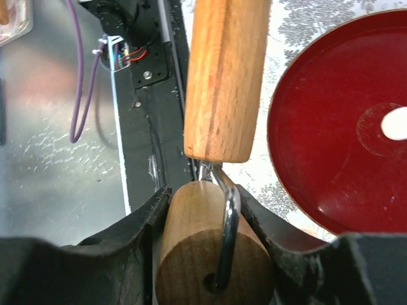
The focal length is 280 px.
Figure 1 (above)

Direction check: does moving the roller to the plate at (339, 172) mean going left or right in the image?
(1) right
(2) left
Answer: (1) right
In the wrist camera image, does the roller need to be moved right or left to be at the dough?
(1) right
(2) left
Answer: (1) right
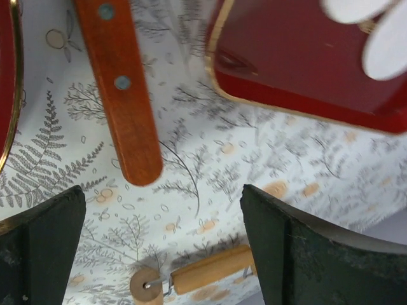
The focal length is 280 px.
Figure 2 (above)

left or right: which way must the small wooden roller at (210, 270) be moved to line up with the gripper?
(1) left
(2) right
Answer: (1) left
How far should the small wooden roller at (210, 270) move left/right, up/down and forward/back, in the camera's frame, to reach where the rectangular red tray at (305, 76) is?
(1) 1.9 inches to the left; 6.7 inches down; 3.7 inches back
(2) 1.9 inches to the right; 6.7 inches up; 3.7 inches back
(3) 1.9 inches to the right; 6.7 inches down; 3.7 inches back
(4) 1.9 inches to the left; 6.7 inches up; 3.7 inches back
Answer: (2) 1.9 inches to the right; 6.7 inches up; 3.7 inches back
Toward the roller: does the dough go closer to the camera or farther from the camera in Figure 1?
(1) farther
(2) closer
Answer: (2) closer
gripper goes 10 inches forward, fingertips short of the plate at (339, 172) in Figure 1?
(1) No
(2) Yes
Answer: (1) No
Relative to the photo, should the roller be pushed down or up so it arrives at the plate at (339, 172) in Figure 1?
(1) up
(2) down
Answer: (2) down
